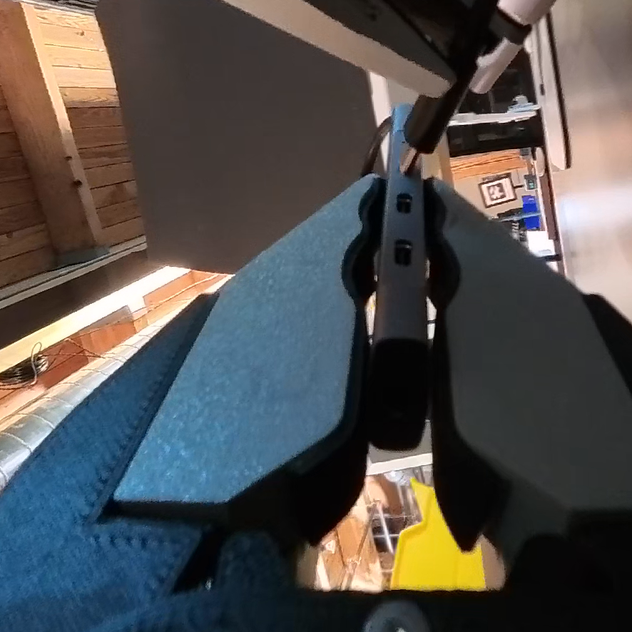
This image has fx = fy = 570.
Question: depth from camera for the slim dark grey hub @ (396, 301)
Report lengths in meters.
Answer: 0.087 m

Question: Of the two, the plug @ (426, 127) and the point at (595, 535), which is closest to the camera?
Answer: the point at (595, 535)

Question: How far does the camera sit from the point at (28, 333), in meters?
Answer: 2.484 m

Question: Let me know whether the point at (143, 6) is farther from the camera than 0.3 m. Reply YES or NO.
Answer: YES

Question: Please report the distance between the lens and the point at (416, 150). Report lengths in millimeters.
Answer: 116 mm

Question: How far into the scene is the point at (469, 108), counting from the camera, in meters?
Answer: 0.868 m

